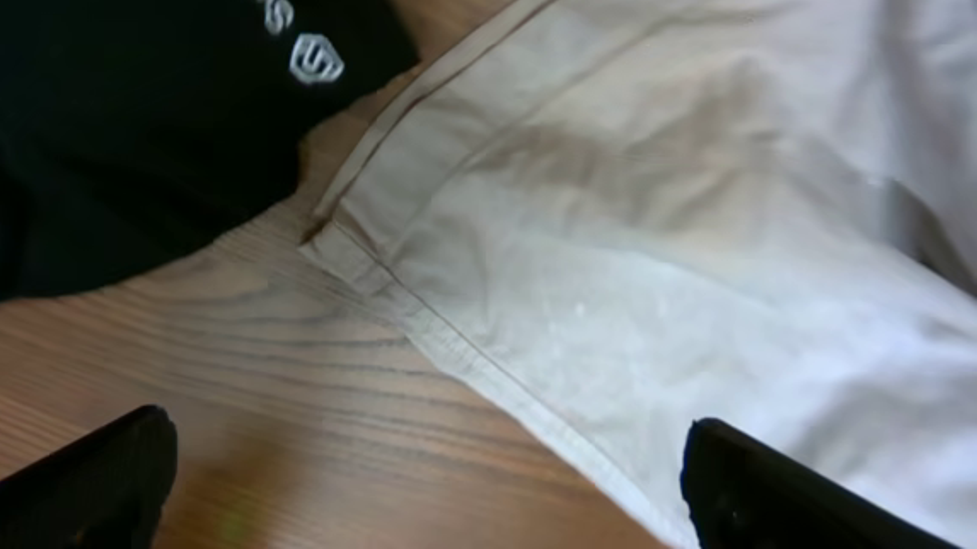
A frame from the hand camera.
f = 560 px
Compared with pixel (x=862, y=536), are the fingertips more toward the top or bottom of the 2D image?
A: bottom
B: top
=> B: top
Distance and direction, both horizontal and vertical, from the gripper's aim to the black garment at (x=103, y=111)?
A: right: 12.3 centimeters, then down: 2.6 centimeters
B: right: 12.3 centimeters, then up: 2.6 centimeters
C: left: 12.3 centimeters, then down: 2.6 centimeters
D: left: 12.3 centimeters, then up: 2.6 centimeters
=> D: left: 12.3 centimeters, then up: 2.6 centimeters
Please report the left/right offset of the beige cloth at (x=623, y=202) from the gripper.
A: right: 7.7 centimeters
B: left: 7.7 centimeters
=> A: right: 7.7 centimeters
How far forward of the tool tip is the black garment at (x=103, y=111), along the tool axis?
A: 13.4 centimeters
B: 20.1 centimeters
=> A: 13.4 centimeters
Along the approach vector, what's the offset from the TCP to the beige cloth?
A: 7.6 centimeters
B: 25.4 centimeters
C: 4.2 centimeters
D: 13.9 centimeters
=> D: 13.9 centimeters
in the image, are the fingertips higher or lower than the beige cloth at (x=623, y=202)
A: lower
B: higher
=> A: lower
